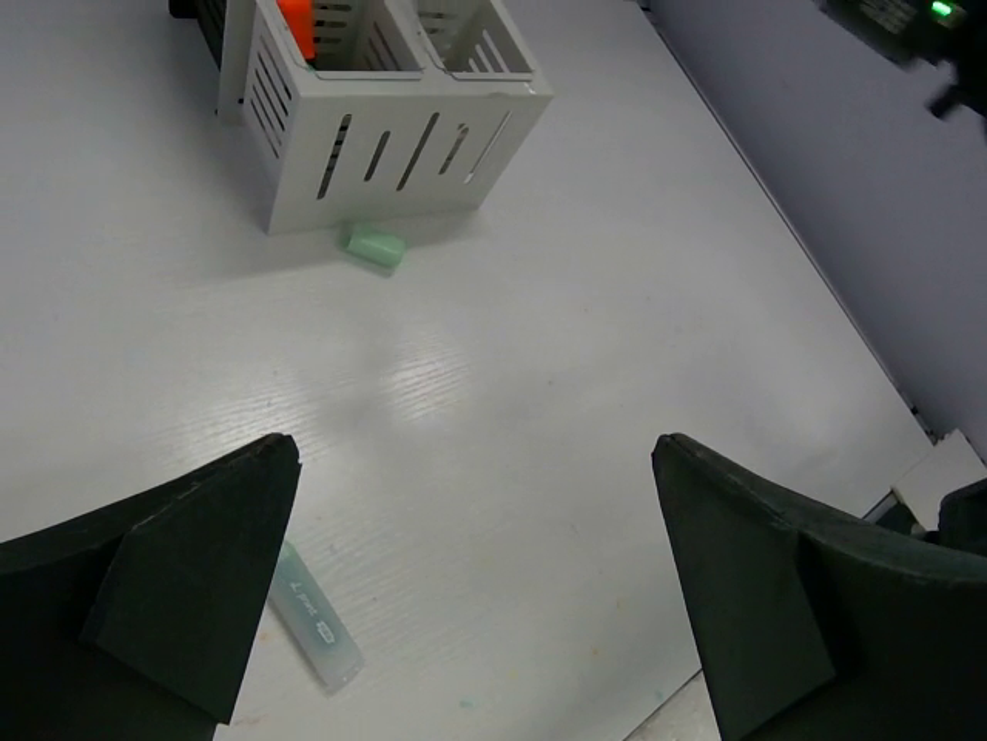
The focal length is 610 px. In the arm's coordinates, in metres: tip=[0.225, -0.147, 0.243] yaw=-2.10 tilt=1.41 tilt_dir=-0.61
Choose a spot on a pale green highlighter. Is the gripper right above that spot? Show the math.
Pale green highlighter: at (316, 625)
Going straight down, the gripper lands at: (312, 591)
Gap right in the image ≈ 0.004 m
Gap up in the image ≈ -0.017 m
Image right, in the arm's axes = (cos(yaw), sin(yaw)) = (cos(-2.10), sin(-2.10)) = (-0.505, -0.863)
Image up, in the arm's axes = (-sin(yaw), cos(yaw)) = (0.863, -0.505)
Move = gap right × image right + gap up × image up = 0.004 × (-0.505, -0.863) + (-0.017) × (0.863, -0.505) = (-0.017, 0.005) m
Goal = tip + move = (0.225, -0.147) + (-0.017, 0.005) = (0.208, -0.142) m
Distance to move = √((-0.017)² + 0.005²) = 0.018 m
Lined up (within 0.02 m)? 0.018 < 0.02, so yes
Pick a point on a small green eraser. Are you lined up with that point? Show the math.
Small green eraser: at (373, 246)
Going straight down, the gripper lands at: (312, 591)
Gap right in the image ≈ 0.009 m
Gap up in the image ≈ 0.239 m
Image right, in the arm's axes = (cos(yaw), sin(yaw)) = (cos(-2.10), sin(-2.10)) = (-0.505, -0.863)
Image up, in the arm's axes = (-sin(yaw), cos(yaw)) = (0.863, -0.505)
Move = gap right × image right + gap up × image up = 0.009 × (-0.505, -0.863) + 0.239 × (0.863, -0.505) = (0.202, -0.128) m
Goal = tip + move = (0.225, -0.147) + (0.202, -0.128) = (0.427, -0.275) m
Distance to move = √(0.202² + (-0.128)²) = 0.239 m
Lined up (within 0.02 m)? 0.239 ≥ 0.02, so no
